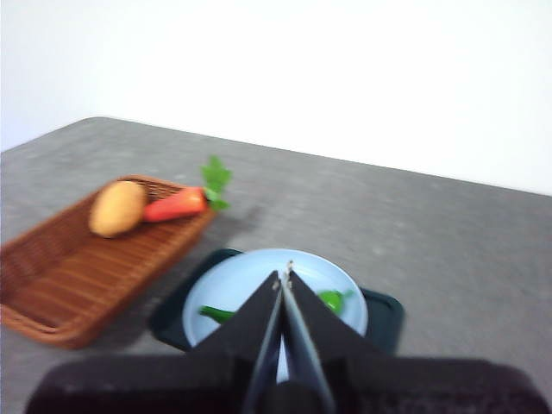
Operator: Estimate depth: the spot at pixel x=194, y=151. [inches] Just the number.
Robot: 33.7
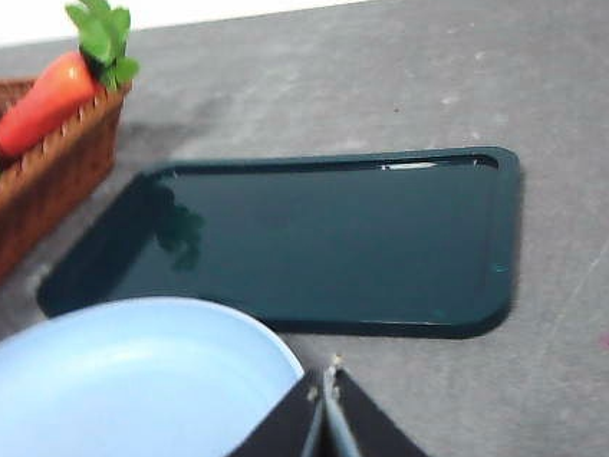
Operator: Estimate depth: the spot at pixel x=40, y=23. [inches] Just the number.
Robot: 34.4
